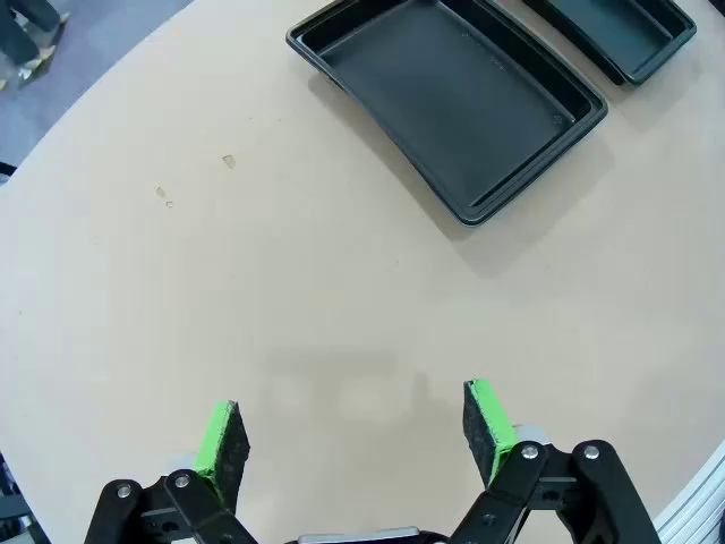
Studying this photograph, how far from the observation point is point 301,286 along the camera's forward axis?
0.257 m

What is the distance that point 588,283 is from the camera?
241 mm

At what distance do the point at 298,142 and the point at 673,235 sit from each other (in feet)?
0.924

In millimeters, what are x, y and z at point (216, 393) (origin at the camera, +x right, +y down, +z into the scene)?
(-96, 76, 252)

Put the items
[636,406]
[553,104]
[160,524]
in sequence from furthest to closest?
1. [553,104]
2. [636,406]
3. [160,524]

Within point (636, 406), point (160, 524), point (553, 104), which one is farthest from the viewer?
point (553, 104)

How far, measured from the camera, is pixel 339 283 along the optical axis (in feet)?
0.837

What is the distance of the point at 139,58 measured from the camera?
11.88 inches

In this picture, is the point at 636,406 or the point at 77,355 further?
the point at 77,355

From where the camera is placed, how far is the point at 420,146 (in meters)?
0.261

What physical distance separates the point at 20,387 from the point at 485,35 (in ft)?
1.620

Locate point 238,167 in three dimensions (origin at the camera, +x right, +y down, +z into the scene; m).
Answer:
(-0.087, -0.078, 0.273)

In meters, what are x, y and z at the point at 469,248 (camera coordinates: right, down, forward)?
(0.068, -0.018, 0.251)

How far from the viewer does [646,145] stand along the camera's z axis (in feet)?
0.819

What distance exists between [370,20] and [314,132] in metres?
0.106

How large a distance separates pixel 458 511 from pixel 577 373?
11.7 centimetres

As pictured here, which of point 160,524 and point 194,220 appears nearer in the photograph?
point 160,524

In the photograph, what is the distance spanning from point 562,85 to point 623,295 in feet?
0.499

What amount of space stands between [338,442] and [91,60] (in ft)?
5.845

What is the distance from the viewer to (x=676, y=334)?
22.9 centimetres

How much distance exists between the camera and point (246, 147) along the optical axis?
0.902ft

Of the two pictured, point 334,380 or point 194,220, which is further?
point 194,220

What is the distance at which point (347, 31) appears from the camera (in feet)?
0.888
